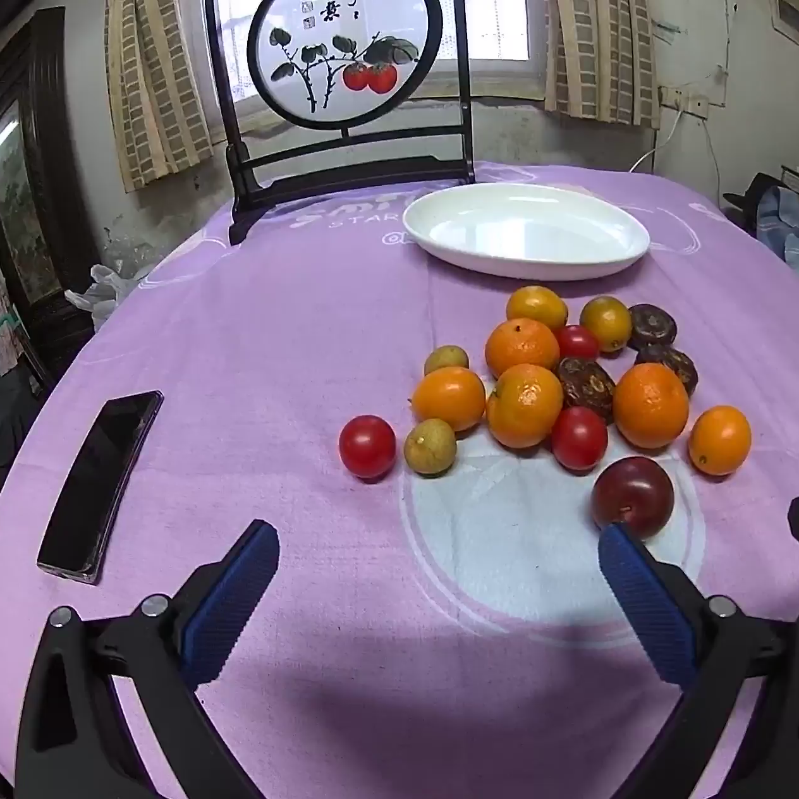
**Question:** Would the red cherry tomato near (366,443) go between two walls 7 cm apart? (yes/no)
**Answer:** Yes

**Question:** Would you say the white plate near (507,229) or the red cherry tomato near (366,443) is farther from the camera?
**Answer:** The white plate

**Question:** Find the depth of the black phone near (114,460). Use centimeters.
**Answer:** 20.5 cm

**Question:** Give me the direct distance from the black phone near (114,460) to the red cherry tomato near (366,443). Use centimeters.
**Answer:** 19.8 cm

